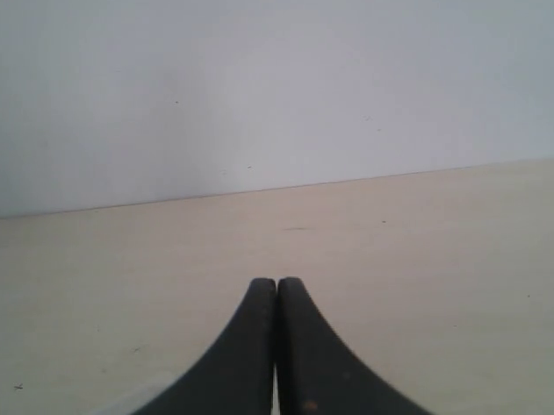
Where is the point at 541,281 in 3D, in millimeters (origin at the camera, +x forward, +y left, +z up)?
(428, -256, -71)

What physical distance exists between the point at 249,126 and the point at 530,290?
16.93 inches

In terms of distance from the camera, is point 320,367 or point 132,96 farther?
point 132,96

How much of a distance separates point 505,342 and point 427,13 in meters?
0.422

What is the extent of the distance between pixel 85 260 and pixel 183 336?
0.793 ft

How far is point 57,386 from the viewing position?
396mm

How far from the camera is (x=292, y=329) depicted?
0.090 meters

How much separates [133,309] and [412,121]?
461 millimetres

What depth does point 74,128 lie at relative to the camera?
698 mm

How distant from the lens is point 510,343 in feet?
1.206

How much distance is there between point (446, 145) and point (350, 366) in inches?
25.20

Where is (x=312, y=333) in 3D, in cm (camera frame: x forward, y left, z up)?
(8.8, -0.7, -2.5)

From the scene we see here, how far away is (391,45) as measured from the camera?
0.595 meters

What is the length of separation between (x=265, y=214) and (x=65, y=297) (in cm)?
27.7

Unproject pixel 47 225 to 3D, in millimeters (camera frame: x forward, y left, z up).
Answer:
(716, 376, -30)

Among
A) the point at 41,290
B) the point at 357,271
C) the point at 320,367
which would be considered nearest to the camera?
the point at 320,367

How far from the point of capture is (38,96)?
2.225 ft

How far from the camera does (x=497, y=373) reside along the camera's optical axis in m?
0.344

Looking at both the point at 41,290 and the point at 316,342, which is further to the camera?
the point at 41,290

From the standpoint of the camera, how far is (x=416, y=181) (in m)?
0.660

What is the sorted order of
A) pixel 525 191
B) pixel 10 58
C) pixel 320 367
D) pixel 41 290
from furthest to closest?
1. pixel 10 58
2. pixel 525 191
3. pixel 41 290
4. pixel 320 367

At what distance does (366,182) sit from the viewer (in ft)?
2.233

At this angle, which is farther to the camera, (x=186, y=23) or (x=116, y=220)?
(x=116, y=220)
